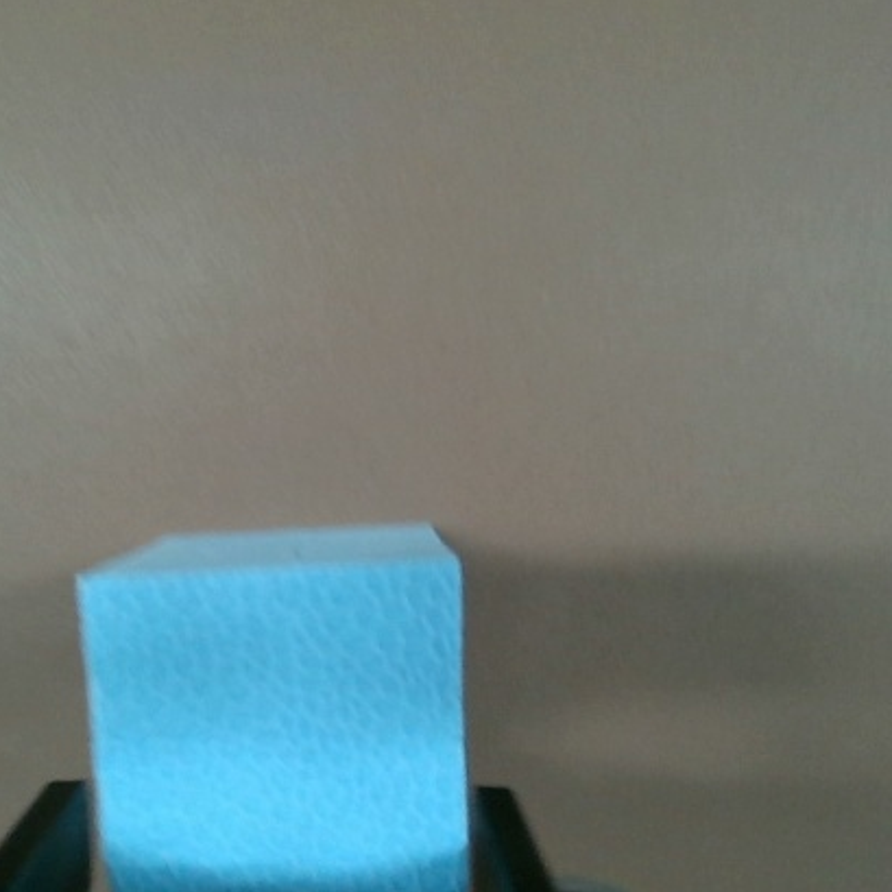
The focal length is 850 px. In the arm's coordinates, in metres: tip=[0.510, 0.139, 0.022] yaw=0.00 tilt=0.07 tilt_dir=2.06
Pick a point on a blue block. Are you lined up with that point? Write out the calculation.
Blue block: pixel (275, 729)
Going straight down, the gripper lands at: (285, 820)
Gap right in the image: about 0.002 m
Gap up in the image: about 0.029 m
Image right, in the arm's axes = (cos(yaw), sin(yaw)) = (cos(0.00), sin(0.00)) = (1.000, 0.000)
Image up, in the arm's axes = (-sin(yaw), cos(yaw)) = (0.000, 1.000)
Move = gap right * image right + gap up * image up = 0.002 * (1.000, 0.000) + 0.029 * (0.000, 1.000) = (0.002, 0.029) m
New position = tip + move = (0.510, 0.139) + (0.002, 0.029) = (0.512, 0.168) m
Length of the move = sqrt(0.002^2 + 0.029^2) = 0.029 m
Lined up (within 0.02 m)? 0.029 >= 0.02, so no
